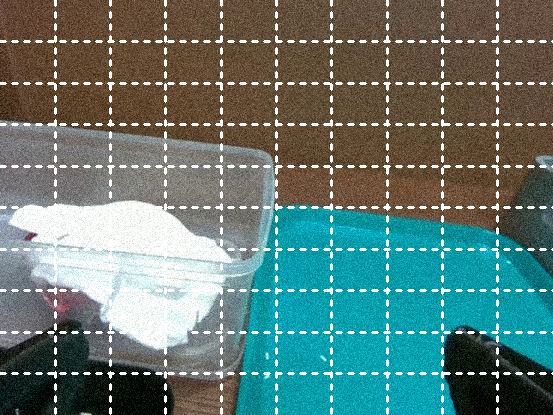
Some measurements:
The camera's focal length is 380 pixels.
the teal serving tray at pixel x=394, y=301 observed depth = 13.9in
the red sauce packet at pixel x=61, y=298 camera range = 9.8in
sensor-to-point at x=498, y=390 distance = 3.0in
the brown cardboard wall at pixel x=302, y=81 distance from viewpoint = 22.3in
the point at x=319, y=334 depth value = 12.1in
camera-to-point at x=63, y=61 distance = 23.1in
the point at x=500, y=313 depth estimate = 14.0in
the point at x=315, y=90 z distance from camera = 22.5in
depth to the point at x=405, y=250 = 16.8in
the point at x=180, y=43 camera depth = 21.9in
